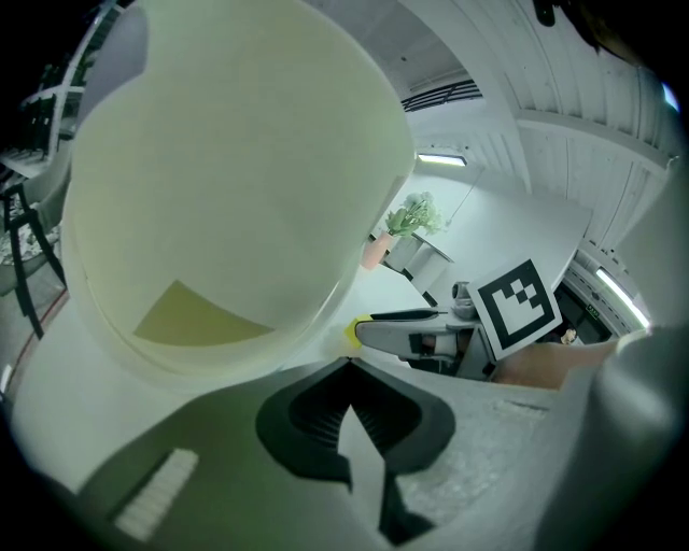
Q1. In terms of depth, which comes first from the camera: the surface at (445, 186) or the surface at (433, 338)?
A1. The surface at (433, 338).

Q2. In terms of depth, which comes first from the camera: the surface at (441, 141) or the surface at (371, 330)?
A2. The surface at (371, 330).

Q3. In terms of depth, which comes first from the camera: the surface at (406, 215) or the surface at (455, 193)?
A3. The surface at (406, 215).

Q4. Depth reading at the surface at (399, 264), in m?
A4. 2.81 metres.

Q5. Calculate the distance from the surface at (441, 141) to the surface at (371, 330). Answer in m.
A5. 3.62 metres.

